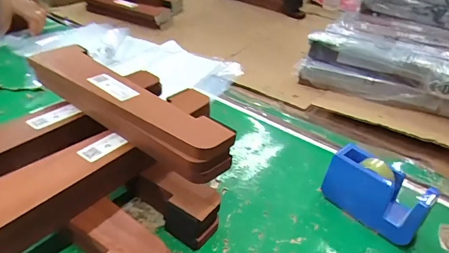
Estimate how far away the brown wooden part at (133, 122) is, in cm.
46.4
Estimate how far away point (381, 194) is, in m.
0.44
